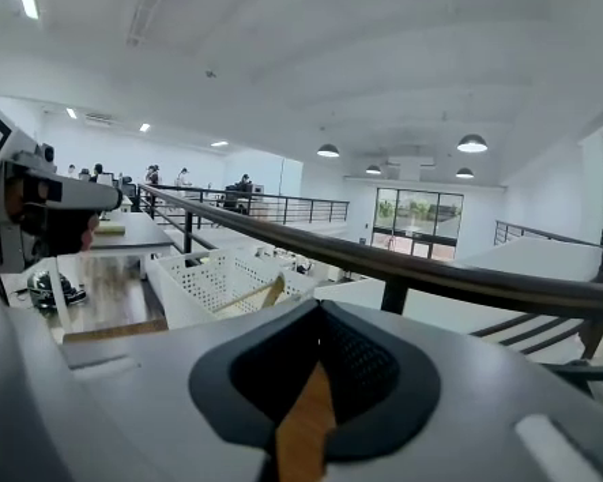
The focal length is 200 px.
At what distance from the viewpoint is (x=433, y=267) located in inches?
17.02

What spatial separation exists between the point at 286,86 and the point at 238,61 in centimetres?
118.8

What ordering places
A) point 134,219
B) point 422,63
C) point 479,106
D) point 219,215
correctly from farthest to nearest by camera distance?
point 479,106, point 422,63, point 134,219, point 219,215

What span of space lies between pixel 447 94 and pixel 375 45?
6.116 ft

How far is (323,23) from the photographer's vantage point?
1868mm

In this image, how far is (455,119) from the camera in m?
3.43

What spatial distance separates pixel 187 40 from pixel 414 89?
14.181ft

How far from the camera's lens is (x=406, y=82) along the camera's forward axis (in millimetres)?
2802

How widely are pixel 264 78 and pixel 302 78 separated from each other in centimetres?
84.0

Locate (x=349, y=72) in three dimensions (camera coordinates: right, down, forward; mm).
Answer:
(836, -3078, 2925)

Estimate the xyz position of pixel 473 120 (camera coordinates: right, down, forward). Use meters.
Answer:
(3.936, -2.610, 3.217)

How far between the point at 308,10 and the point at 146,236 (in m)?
3.19

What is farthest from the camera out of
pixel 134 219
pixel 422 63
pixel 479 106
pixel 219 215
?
pixel 479 106

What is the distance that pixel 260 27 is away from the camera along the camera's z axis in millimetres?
2052

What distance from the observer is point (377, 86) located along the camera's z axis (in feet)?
10.33

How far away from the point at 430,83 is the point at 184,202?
14.070 ft

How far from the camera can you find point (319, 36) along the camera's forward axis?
213.3 centimetres

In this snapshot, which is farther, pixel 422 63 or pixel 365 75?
pixel 365 75

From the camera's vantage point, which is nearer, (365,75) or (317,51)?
(317,51)

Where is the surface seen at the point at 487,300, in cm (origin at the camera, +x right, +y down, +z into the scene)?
(40.1, 15.2, 35.3)

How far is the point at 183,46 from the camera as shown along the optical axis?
7.858 feet

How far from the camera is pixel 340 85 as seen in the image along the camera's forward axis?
3.38 meters

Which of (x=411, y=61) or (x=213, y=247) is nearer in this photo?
(x=213, y=247)
